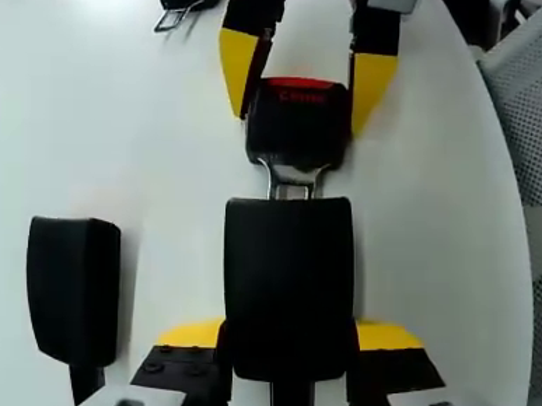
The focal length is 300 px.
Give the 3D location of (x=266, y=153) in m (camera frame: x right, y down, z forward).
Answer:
(-0.002, -0.022, 0.134)

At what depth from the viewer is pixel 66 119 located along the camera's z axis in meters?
0.172

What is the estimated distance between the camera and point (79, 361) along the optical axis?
103 millimetres

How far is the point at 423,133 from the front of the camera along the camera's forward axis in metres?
0.149

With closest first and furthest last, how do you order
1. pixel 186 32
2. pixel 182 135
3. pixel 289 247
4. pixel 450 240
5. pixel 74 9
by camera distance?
pixel 289 247 → pixel 450 240 → pixel 182 135 → pixel 186 32 → pixel 74 9

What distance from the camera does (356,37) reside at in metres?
0.117

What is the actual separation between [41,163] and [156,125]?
0.316 feet

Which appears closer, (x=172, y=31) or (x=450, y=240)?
(x=450, y=240)

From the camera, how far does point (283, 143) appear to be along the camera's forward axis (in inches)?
5.18

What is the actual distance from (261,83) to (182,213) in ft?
0.248

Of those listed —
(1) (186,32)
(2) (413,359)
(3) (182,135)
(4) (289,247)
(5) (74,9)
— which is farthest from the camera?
(5) (74,9)

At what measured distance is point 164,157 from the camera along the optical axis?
0.155m

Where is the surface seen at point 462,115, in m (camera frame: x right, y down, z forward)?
(0.120, -0.053, 0.152)

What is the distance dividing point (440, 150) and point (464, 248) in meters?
0.056

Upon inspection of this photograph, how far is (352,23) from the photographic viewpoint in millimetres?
119

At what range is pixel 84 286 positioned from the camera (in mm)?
108

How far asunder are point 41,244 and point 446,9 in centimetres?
33.8

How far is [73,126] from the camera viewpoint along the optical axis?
0.169 metres

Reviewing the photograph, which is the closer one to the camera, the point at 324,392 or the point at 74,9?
the point at 324,392

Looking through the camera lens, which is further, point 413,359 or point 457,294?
point 457,294

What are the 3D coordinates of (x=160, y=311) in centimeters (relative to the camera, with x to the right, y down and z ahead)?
(-5.3, 5.2, 12.9)

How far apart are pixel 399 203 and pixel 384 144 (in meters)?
0.034

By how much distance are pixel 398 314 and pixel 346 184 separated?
0.068 meters
